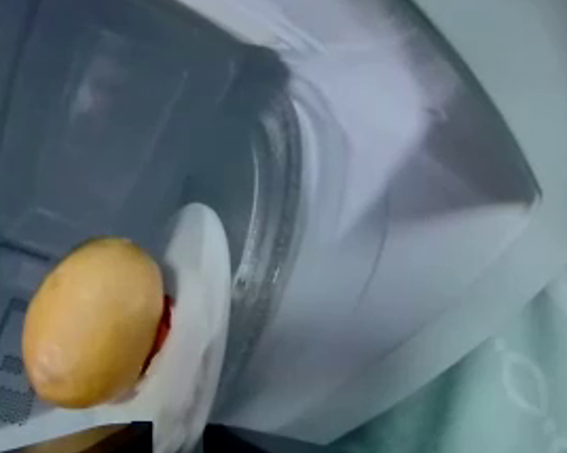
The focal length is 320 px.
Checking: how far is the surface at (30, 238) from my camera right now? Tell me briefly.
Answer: 11 inches or so.
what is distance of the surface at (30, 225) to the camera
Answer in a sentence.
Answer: The depth is 10 inches.
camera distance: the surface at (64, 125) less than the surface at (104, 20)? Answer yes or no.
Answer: No.
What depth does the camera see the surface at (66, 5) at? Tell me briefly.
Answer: About 7 inches.
